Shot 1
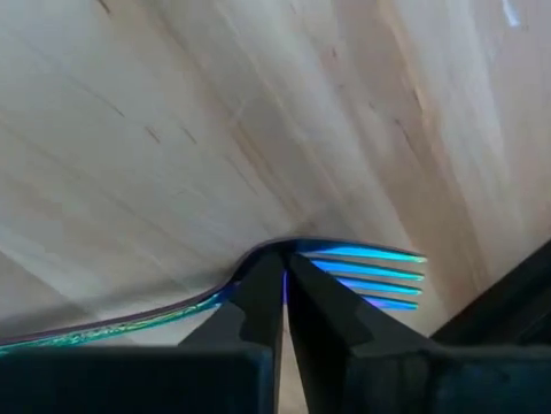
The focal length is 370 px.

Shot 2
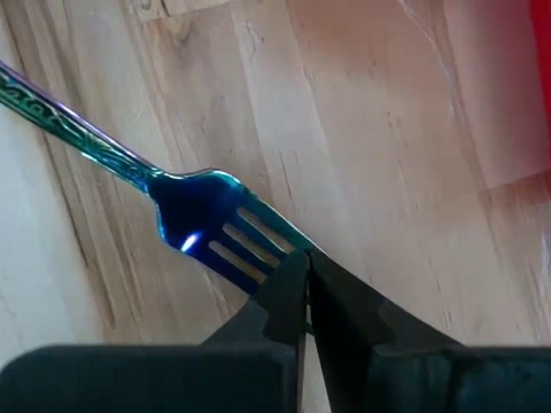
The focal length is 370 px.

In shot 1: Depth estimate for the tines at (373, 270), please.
131 millimeters
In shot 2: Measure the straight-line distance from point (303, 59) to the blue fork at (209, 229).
60 millimeters
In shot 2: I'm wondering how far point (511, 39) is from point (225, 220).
113 millimeters
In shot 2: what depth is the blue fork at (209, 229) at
110 millimeters
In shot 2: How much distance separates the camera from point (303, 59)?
116 millimeters
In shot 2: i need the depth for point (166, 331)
110 millimeters
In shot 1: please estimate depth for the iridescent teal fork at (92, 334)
97 millimeters
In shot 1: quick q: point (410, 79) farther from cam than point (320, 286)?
yes
